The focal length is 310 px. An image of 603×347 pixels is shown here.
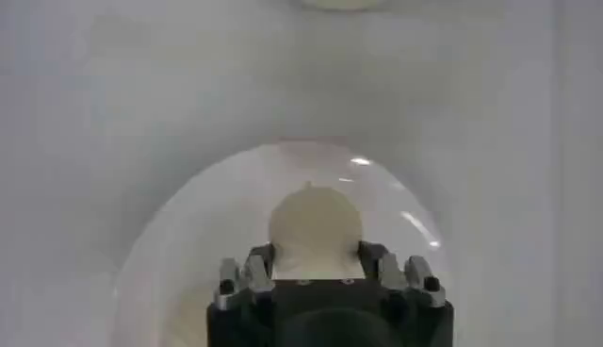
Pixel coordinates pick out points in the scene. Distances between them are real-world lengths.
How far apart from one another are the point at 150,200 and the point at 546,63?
46.9 centimetres

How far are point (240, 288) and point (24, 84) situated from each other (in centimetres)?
25.7

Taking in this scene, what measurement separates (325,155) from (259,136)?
63 millimetres

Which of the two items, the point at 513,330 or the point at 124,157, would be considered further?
the point at 513,330

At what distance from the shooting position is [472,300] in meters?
0.334

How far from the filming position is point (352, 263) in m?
0.184

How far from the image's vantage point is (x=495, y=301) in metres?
0.342

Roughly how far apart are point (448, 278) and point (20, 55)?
437mm

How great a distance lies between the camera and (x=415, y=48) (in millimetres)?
327

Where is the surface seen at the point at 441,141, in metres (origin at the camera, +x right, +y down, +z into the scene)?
(0.149, -0.039, 0.331)

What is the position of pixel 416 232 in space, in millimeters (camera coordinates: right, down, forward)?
(115, 55, 312)

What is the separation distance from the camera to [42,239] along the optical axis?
240 millimetres

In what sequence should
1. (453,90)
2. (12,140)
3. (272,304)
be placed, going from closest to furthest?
(272,304) < (12,140) < (453,90)

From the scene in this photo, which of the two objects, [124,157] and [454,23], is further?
[454,23]

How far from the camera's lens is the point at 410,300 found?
0.124 metres

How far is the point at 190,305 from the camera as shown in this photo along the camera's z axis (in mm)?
262

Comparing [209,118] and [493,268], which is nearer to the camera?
[209,118]

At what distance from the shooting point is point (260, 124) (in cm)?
28.4

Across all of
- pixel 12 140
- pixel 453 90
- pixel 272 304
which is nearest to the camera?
pixel 272 304

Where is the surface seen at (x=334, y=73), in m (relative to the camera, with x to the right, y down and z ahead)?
(0.031, -0.103, 0.304)

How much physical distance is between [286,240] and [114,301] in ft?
0.565

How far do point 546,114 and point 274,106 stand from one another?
332 mm

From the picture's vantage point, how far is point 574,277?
369 mm
